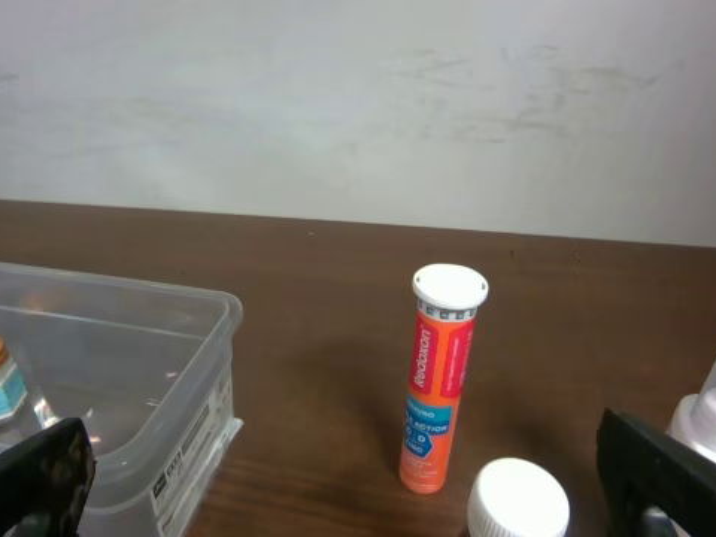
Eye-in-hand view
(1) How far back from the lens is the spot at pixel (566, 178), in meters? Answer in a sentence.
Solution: The spot at pixel (566, 178) appears at a camera distance of 0.567 m.
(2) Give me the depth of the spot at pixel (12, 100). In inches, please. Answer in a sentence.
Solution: From the lens, the spot at pixel (12, 100) is about 23.2 in away.
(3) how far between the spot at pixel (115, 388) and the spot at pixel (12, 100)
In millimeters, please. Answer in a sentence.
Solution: Taking depth into account, the spot at pixel (115, 388) and the spot at pixel (12, 100) are 483 mm apart.
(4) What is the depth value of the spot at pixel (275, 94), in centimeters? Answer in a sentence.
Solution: In camera coordinates, the spot at pixel (275, 94) has a depth of 55.4 cm.
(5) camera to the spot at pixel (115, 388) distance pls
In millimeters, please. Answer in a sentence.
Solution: In camera coordinates, the spot at pixel (115, 388) has a depth of 330 mm.
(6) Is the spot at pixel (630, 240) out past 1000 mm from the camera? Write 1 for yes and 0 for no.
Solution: 0
